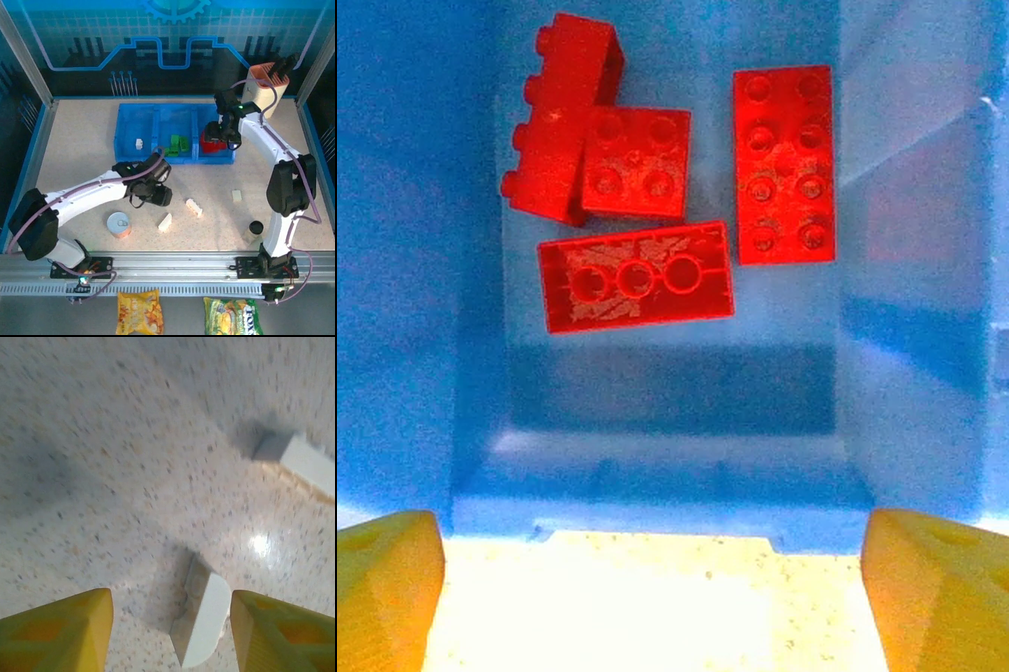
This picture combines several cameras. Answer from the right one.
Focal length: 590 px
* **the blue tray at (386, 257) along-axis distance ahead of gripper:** 7 centimeters
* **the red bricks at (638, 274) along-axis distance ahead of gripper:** 12 centimeters
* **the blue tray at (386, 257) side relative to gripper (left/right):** left
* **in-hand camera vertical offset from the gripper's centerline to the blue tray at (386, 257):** 2 centimeters up
